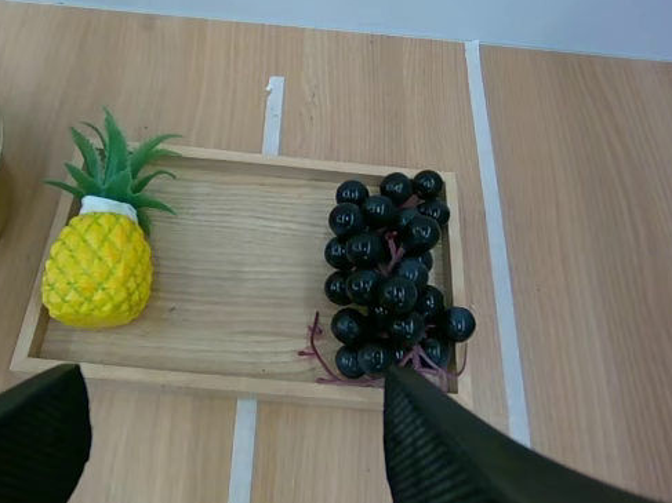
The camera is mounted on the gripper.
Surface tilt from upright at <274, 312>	89°
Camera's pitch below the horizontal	65°
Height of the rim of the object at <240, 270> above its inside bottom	1.6 cm
